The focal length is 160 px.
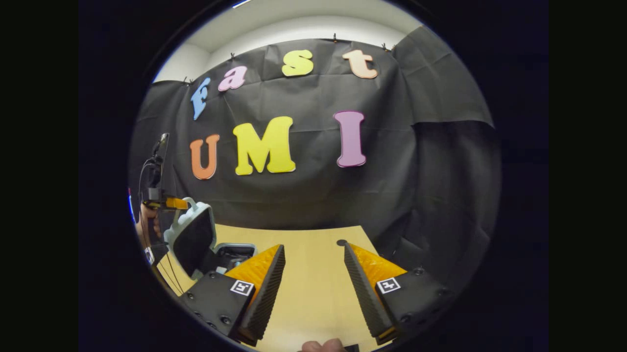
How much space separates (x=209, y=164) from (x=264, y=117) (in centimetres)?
48.4

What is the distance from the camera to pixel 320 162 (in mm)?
869

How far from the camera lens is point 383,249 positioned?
1023 millimetres

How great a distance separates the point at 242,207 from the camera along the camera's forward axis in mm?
974

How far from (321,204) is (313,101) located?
680 millimetres

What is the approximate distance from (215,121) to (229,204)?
63.3 centimetres

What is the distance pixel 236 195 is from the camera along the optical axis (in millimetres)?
954

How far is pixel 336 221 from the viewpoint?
0.976 metres

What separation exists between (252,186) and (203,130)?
1.797 feet

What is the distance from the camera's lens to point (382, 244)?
3.338 feet

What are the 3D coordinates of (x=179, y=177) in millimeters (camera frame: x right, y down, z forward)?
(-876, -105, 807)

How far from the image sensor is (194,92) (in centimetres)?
68.6

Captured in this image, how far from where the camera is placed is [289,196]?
94.0cm

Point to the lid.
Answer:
(192,239)

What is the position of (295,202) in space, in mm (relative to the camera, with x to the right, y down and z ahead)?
(-90, 76, 951)
